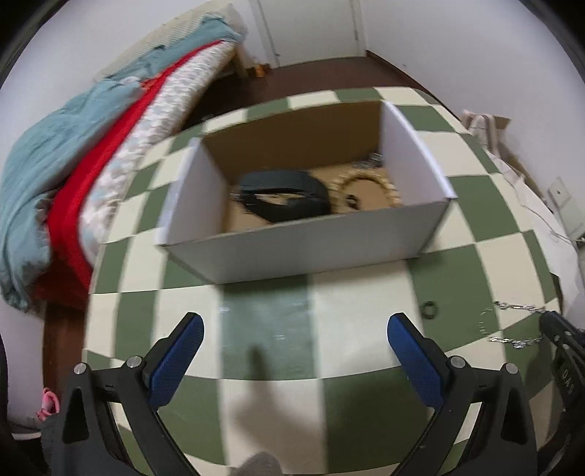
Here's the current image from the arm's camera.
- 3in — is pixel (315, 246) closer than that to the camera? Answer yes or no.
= No.
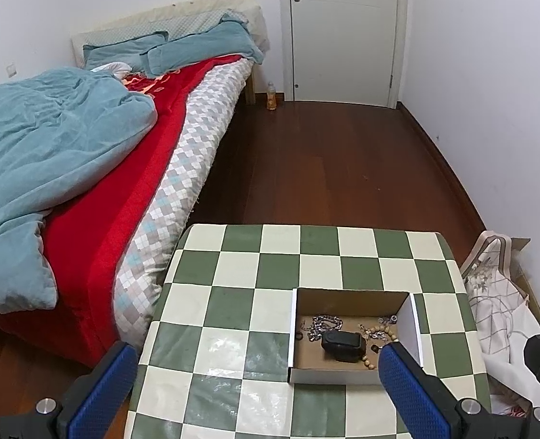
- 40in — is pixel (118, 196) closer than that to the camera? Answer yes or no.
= Yes.
